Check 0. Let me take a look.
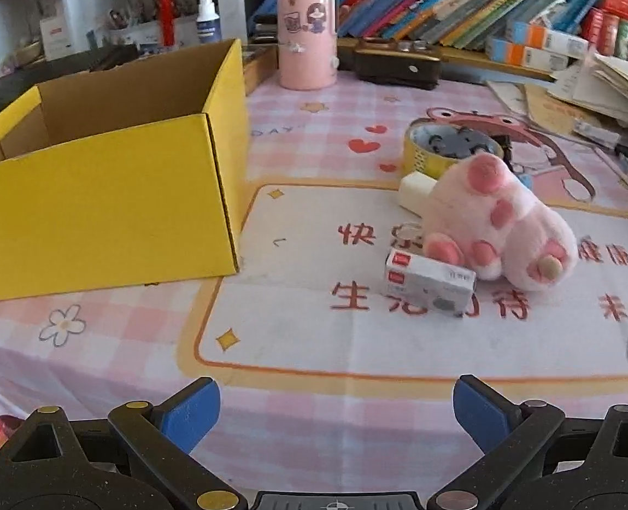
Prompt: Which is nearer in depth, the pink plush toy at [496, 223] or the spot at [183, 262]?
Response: the pink plush toy at [496, 223]

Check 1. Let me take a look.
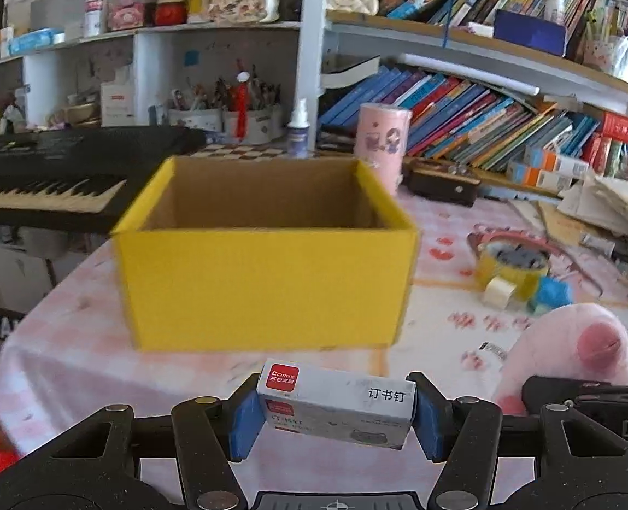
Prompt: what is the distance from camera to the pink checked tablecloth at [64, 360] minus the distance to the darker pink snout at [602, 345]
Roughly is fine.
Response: 16 centimeters

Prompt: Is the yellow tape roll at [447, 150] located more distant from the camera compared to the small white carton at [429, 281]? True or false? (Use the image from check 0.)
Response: true

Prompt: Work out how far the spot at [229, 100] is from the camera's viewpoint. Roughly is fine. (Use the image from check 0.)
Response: 27 centimeters

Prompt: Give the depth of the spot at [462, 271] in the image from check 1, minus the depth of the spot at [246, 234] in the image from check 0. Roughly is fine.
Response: 19 centimeters

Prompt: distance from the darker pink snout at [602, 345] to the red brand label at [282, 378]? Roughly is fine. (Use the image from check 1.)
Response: 15 centimeters

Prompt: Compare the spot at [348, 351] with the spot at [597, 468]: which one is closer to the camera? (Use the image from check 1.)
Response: the spot at [597, 468]

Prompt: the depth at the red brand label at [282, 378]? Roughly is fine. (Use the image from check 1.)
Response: 13 centimeters

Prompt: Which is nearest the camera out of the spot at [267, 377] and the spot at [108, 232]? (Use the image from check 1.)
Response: the spot at [267, 377]

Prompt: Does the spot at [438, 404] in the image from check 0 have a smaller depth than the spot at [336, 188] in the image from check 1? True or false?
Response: true

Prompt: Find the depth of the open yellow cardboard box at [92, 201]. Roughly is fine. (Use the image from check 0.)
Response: 22 centimeters

